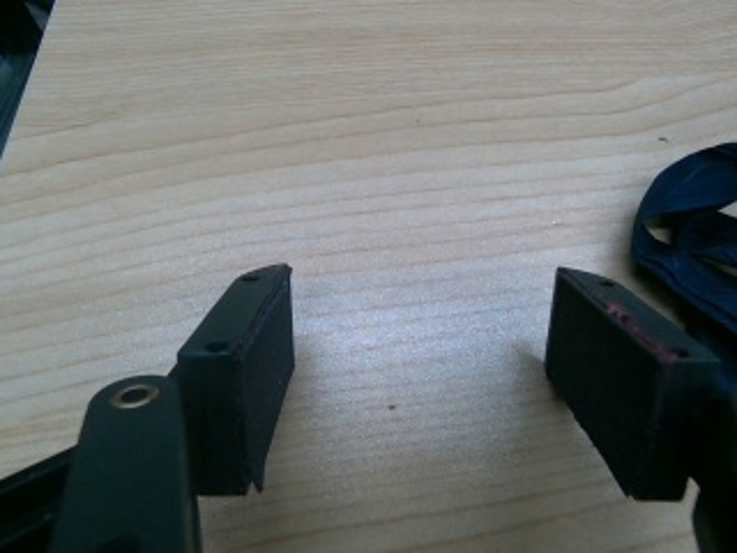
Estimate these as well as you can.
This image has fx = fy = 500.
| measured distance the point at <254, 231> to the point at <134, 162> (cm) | 4.2 |
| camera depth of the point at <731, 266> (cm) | 10.7 |
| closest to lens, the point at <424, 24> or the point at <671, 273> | point at <671, 273> |
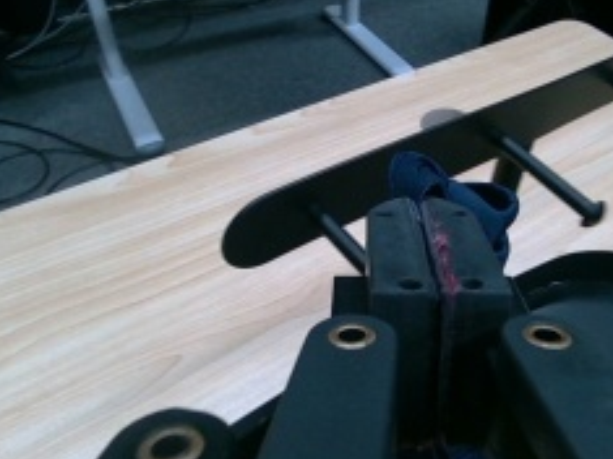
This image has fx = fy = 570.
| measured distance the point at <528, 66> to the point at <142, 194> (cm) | 37.6 |
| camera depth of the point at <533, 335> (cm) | 7.1 |
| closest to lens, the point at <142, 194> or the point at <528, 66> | point at <142, 194> |
